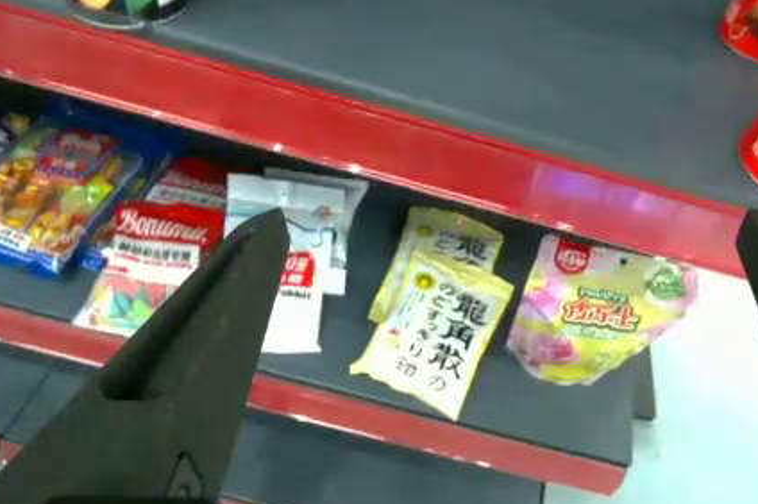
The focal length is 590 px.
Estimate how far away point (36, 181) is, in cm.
70.5
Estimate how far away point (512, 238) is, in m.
0.821
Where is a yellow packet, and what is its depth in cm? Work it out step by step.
Location: (428, 342)
Opposite edges: (389, 309), (482, 351)
Apparent size = sqrt((482 - 389)^2 + (351 - 309)^2) = 102 px
Physical size: about 12.1 cm
Depth = focal length * physical size / apparent size = 590 * 12.1 / 102 = 70.0 cm
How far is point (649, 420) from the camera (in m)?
1.296
